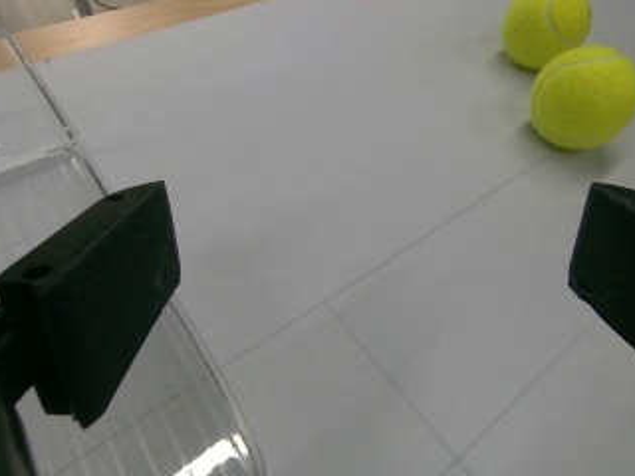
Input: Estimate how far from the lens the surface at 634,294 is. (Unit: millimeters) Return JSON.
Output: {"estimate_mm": 73}
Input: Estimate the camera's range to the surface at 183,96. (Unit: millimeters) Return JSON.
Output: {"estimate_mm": 320}
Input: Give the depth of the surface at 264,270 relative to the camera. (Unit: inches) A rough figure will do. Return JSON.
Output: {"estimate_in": 9}
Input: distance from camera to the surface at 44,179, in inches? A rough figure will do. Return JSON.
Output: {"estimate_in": 10}
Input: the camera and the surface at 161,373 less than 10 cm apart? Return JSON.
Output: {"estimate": false}
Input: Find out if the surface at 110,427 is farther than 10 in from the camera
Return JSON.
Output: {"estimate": false}
